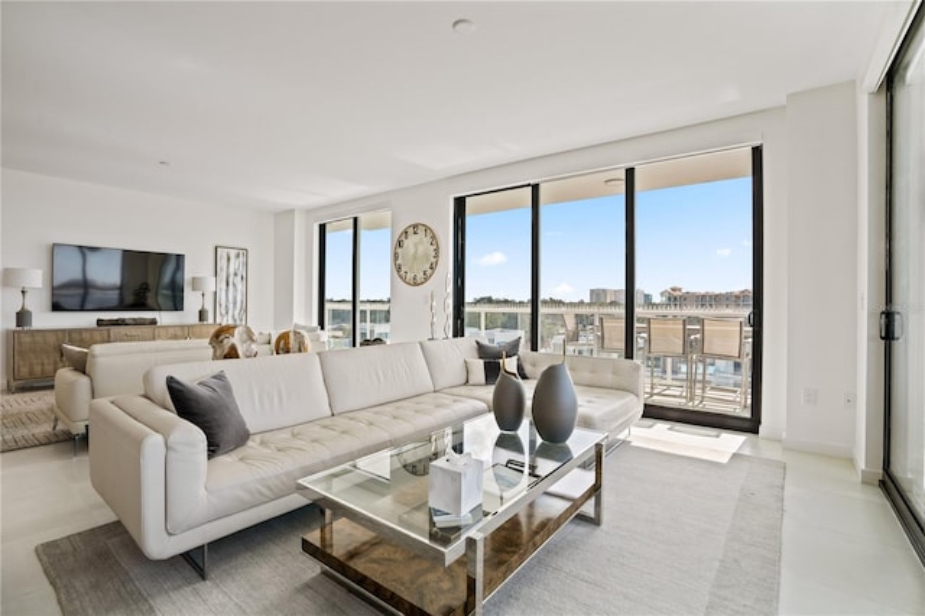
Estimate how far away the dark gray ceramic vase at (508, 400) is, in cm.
238.3
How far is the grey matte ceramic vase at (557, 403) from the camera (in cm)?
225.5
